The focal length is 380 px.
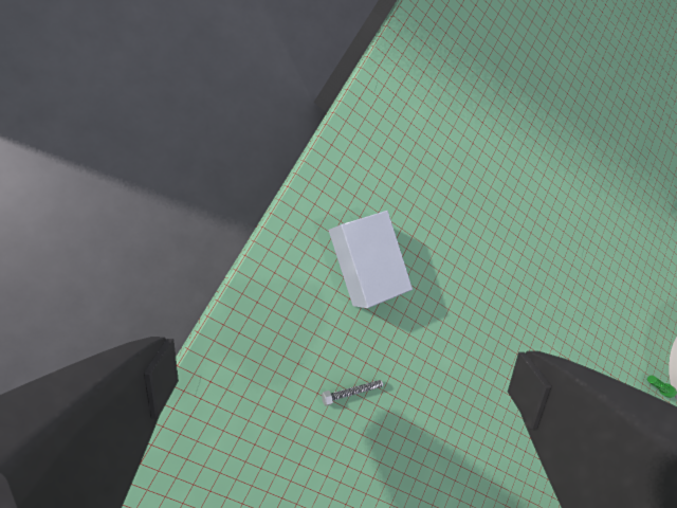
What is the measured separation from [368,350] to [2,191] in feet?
3.28

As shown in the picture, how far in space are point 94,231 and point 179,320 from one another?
0.28 m

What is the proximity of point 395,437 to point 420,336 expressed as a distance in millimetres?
55

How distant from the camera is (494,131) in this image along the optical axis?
0.787 ft

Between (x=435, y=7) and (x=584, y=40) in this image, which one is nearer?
(x=435, y=7)

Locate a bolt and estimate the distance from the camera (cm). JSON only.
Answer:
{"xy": [349, 392], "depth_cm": 18.9}

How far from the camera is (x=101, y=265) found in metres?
0.88

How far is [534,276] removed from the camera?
0.24 metres

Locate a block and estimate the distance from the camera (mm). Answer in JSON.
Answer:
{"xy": [370, 259], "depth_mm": 182}

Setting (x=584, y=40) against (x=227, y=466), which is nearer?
(x=227, y=466)

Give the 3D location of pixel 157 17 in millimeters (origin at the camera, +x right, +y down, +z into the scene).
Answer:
(-465, -606, 964)

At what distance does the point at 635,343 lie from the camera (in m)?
0.27

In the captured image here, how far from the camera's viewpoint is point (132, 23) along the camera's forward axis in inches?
37.14

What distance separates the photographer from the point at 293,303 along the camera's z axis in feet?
0.61

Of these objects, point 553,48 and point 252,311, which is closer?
point 252,311

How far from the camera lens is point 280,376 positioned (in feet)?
0.60

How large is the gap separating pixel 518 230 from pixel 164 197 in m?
0.90

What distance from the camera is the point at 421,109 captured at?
0.727 ft

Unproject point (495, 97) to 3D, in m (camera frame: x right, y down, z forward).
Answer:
(0.101, -0.100, 0.242)
